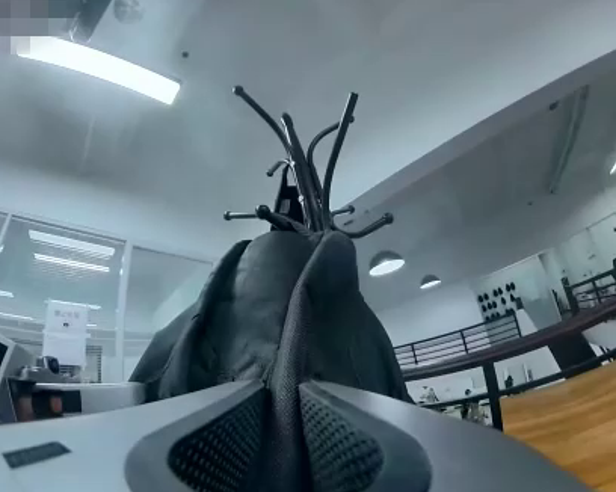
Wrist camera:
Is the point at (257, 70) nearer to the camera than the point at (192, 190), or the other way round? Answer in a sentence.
Comparing the point at (192, 190) and the point at (257, 70), the smaller distance from the camera belongs to the point at (257, 70).
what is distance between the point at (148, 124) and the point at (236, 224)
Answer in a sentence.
The vector from the point at (148, 124) to the point at (236, 224) has a length of 4.8 feet.
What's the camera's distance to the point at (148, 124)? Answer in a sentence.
The point at (148, 124) lies at roughly 5.9 feet from the camera.
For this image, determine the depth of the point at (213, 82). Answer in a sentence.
The point at (213, 82) is at a depth of 6.1 feet.
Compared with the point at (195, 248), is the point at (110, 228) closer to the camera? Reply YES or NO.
YES
